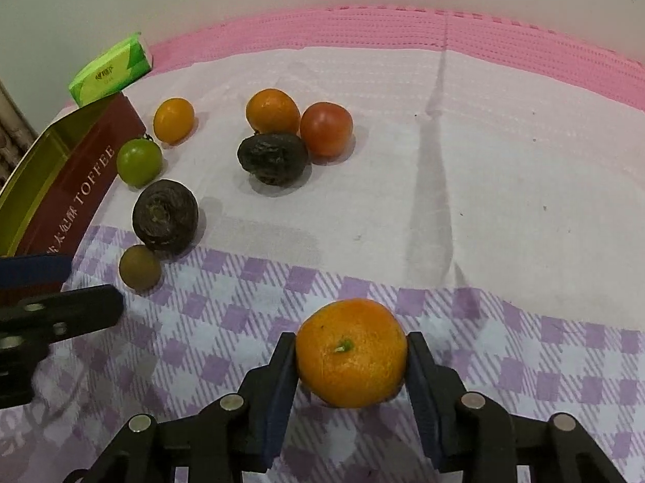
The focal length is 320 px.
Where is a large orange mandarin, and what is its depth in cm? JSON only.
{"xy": [351, 348], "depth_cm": 9.5}
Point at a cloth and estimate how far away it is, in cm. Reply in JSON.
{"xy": [568, 232], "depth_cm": 14.2}
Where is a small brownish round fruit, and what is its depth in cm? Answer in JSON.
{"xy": [139, 266], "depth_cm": 14.1}
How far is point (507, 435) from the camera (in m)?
0.060
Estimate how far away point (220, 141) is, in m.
0.209
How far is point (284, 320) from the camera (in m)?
0.137
